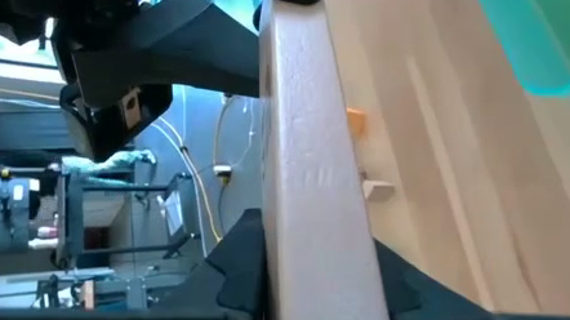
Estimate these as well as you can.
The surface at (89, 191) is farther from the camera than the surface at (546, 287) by 2.065 m.
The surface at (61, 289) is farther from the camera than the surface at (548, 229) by 1.813 m.
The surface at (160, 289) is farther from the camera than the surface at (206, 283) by 2.041 m.
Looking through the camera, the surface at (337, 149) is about 0.074 m away.
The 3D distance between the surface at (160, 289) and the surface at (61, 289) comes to 0.553 m.
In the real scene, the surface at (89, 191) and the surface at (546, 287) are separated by 2.470 m, point to point.
